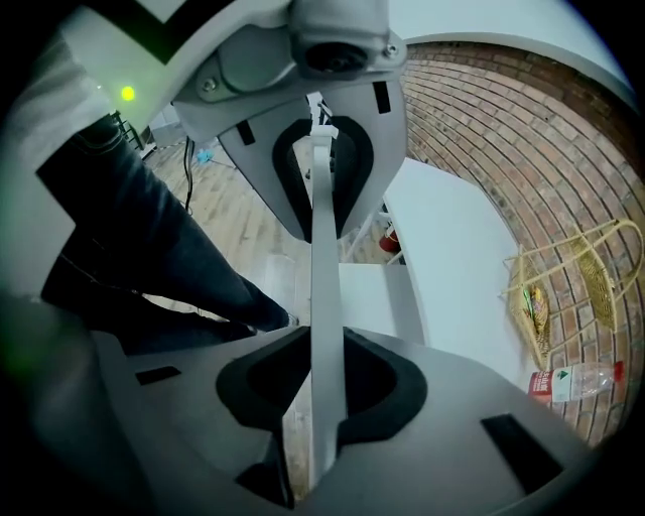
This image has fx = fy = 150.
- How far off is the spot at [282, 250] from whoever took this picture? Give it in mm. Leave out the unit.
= 1007
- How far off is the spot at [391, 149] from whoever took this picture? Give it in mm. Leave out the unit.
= 71
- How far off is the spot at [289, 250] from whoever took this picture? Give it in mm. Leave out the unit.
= 1015
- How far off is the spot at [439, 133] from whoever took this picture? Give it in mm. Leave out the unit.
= 638
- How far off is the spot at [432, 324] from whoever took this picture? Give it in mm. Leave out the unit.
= 178
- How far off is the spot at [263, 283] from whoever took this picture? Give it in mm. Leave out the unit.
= 886
